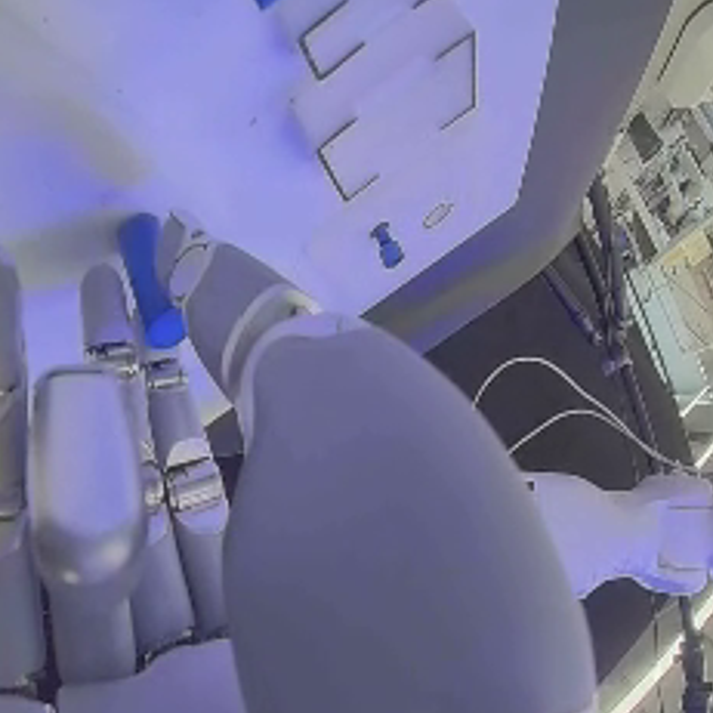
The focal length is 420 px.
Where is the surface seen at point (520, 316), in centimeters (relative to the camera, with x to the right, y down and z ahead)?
(33.9, -6.8, 84.0)

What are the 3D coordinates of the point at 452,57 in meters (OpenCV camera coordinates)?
(0.037, -0.086, 0.137)

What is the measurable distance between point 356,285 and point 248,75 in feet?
0.634

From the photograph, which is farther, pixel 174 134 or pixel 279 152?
pixel 279 152

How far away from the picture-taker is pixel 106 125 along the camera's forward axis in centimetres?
10.3

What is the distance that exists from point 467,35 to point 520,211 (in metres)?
0.285

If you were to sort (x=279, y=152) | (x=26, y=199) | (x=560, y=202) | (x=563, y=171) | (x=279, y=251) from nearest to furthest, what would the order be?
(x=26, y=199), (x=279, y=152), (x=279, y=251), (x=563, y=171), (x=560, y=202)

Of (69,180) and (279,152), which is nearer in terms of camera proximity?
(69,180)

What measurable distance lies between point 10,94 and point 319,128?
98 mm

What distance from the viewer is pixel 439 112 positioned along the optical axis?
0.159 metres

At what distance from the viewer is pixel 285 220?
0.649 ft

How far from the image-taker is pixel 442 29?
0.127m

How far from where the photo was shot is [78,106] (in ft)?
0.305

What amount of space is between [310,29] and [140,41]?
0.048 meters

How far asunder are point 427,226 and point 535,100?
100mm

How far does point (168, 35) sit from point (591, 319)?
0.853 metres

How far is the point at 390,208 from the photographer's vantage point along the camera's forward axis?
0.238 meters

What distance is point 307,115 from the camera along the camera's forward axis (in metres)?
0.135

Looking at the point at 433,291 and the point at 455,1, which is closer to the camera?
the point at 455,1

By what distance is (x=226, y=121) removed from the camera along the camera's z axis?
131 mm

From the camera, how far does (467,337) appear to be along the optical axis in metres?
0.837

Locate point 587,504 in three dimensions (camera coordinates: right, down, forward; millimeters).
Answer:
(258, 124, 416)

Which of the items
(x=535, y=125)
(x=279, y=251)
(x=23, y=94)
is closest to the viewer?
(x=23, y=94)
